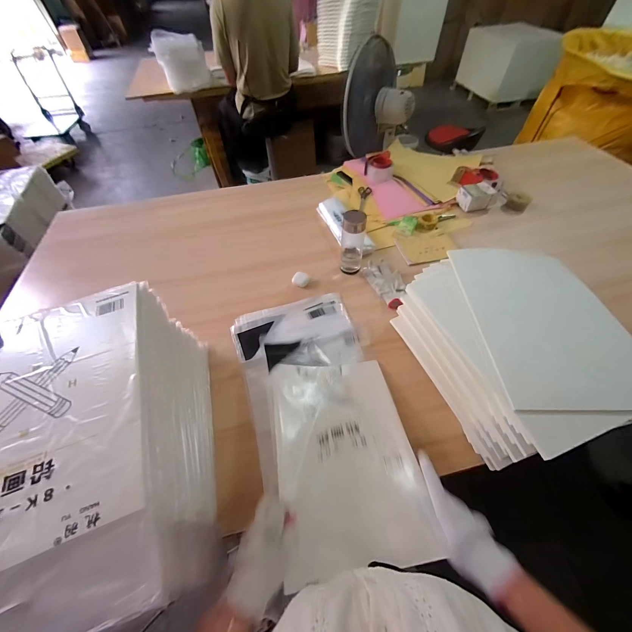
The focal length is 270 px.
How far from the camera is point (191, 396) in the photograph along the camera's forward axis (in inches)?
22.04

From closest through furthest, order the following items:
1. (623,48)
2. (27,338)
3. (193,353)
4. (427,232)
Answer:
(27,338)
(193,353)
(427,232)
(623,48)

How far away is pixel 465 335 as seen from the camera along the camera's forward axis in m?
0.505

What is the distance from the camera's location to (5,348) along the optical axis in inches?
16.88

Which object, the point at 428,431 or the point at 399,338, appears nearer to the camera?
the point at 428,431

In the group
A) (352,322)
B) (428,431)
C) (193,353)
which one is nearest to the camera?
(428,431)

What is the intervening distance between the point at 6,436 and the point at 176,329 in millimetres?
294

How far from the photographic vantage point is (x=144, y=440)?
35.2 centimetres

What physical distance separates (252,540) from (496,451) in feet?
1.398

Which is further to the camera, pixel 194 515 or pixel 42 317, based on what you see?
pixel 42 317

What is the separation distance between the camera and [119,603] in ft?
0.891

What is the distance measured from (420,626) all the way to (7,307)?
48.33 inches

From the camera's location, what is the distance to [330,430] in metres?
0.526

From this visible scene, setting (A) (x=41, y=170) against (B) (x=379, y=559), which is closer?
(B) (x=379, y=559)

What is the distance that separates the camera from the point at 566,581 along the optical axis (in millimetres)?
1110

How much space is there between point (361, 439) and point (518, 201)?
1.067 meters

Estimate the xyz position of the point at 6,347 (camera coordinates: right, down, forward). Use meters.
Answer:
(-0.489, 0.050, 0.429)

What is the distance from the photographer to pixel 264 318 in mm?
775

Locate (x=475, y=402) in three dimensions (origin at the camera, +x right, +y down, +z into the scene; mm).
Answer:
(294, 160, 502)

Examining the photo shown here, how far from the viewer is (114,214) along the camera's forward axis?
4.121ft

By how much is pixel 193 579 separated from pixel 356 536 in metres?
0.238

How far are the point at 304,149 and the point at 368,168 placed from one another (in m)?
1.708

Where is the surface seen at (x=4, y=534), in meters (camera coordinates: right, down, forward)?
(-0.334, 0.234, 0.292)
